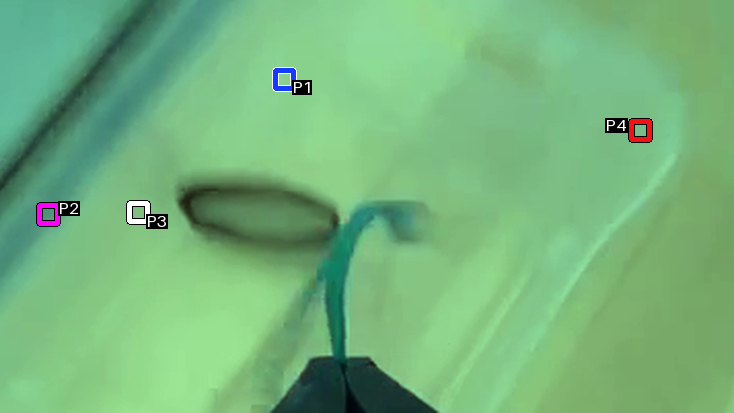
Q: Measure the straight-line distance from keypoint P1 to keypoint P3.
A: 8 cm
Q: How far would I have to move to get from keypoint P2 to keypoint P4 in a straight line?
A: 22 cm
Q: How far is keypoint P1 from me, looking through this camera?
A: 26 cm
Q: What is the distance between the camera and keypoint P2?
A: 24 cm
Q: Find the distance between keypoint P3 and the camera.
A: 24 cm
